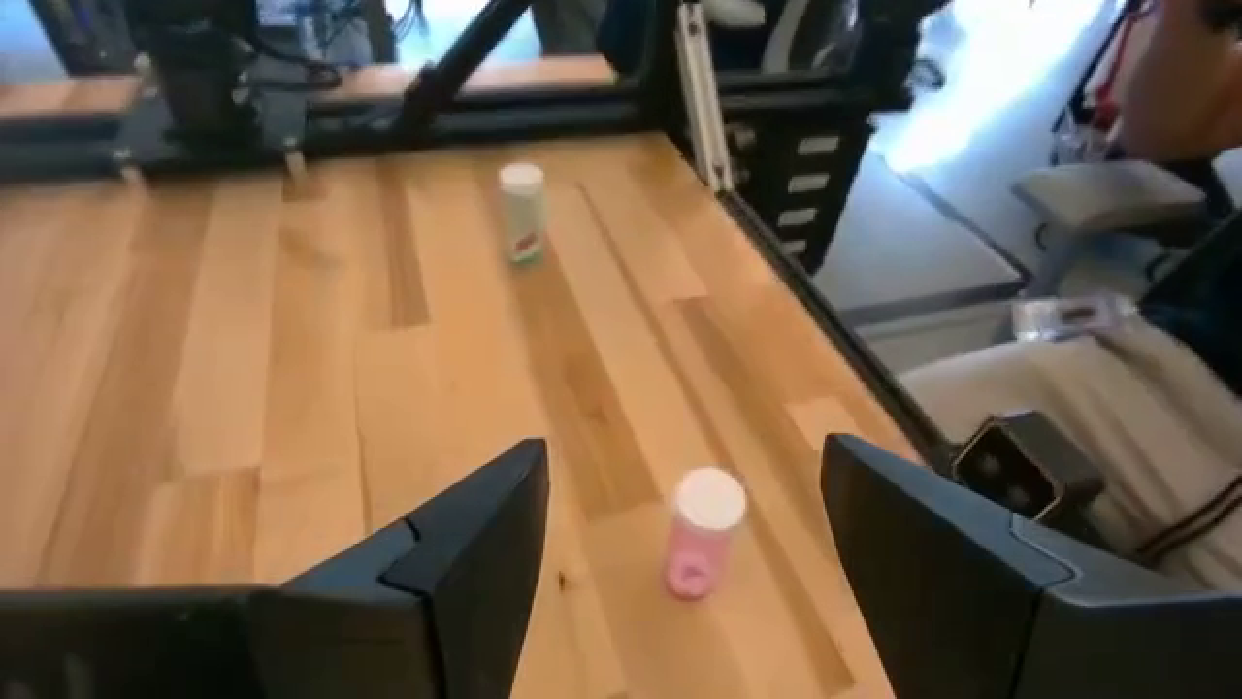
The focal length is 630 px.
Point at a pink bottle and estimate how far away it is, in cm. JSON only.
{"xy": [709, 501], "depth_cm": 23.3}
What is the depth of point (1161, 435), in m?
0.587
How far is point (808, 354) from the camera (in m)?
0.387
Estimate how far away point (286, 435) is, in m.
0.312
